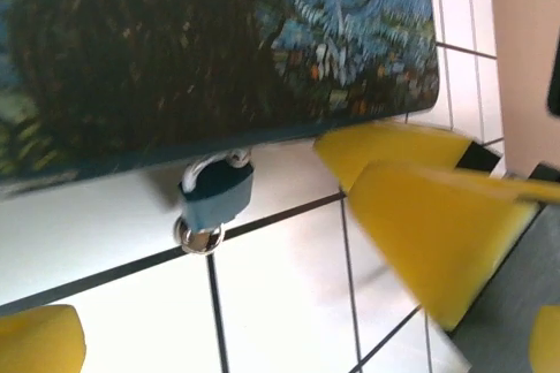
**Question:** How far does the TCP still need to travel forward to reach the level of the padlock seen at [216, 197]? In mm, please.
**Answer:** 60 millimetres.

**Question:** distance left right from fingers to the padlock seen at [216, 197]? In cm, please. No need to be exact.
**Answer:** 3 centimetres to the left.

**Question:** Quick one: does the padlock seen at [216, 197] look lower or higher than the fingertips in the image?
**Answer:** Higher.

